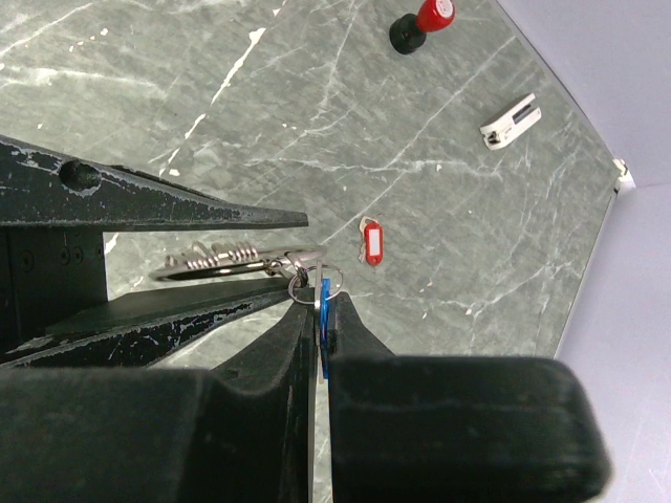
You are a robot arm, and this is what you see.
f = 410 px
Give me the range from the camera to pixel [579, 45]. Measure in meters. Just the number.
=> 0.597
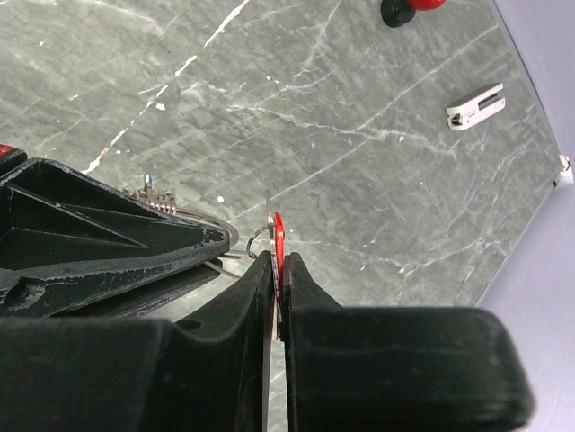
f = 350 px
Give me the range from the camera to pixel [134, 302]. Measure in meters. Just the number.
=> 0.126
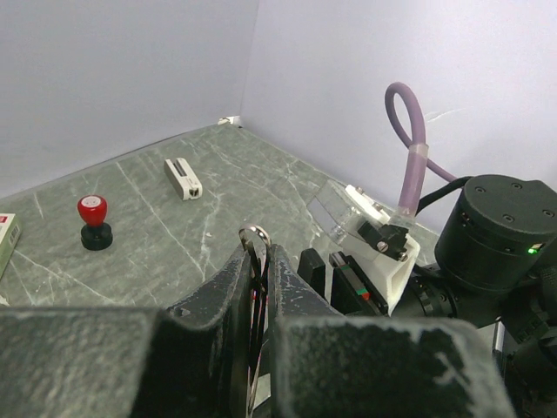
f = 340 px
Give me the range from the camera to pixel [379, 117]. Measure in meters. Just the number.
=> 0.723
